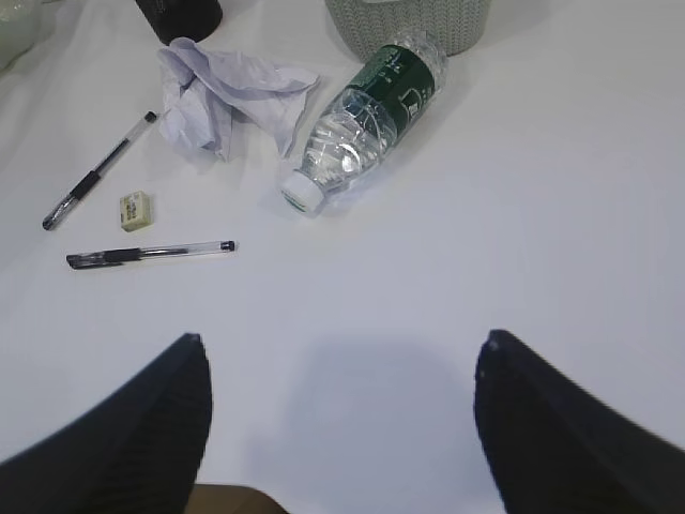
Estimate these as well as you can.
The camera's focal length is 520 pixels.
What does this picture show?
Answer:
It shows a white tabletop with a clear plastic bottle, crumpled paper, two pens, a small eraser and part of a grey container, with dark gripper fingers in the foreground.
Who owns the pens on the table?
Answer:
The photo can't tell me that.
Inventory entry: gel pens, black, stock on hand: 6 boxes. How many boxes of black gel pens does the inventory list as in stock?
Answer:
The inventory lists 6 boxes of black gel pens.
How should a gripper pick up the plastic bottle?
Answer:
Grip it gently around its body so that the thin plastic isn't crushed.
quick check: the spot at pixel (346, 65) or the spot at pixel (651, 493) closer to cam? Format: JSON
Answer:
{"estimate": "spot at pixel (651, 493)"}
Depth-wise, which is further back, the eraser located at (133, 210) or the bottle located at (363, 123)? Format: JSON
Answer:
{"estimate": "eraser"}
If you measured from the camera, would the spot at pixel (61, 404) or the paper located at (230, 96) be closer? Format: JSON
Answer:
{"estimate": "spot at pixel (61, 404)"}
